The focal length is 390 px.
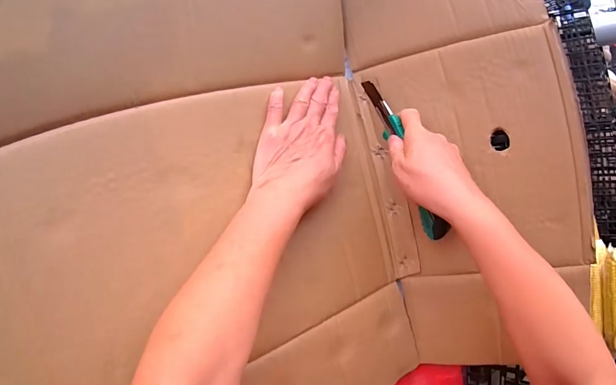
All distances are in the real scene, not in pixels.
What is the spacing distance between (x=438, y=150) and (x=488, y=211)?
0.240 ft

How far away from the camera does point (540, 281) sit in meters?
0.264

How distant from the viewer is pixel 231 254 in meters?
0.285

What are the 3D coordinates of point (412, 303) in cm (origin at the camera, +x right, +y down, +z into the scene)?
(13.3, 14.0, 46.0)

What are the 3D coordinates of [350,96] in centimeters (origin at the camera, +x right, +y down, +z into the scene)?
(4.9, -11.4, 44.4)

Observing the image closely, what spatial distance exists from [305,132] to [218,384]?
24.3 cm

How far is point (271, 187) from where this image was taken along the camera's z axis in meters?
0.347

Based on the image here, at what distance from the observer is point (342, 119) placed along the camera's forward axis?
1.442 ft

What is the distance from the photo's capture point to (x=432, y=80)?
402mm

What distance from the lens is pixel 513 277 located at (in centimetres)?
27.3

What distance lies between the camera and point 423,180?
333 mm

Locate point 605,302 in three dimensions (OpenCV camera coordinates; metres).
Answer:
(0.470, 0.159, 0.456)

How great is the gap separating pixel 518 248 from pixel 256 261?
8.48 inches

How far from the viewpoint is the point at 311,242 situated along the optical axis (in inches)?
15.91

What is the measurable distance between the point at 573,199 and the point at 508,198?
0.076 meters

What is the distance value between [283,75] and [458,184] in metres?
0.210

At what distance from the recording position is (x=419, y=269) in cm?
45.2
